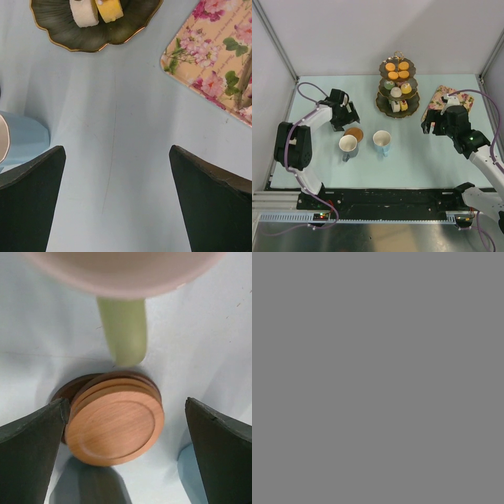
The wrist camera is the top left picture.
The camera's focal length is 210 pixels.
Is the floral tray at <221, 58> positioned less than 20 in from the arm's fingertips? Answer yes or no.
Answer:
Yes
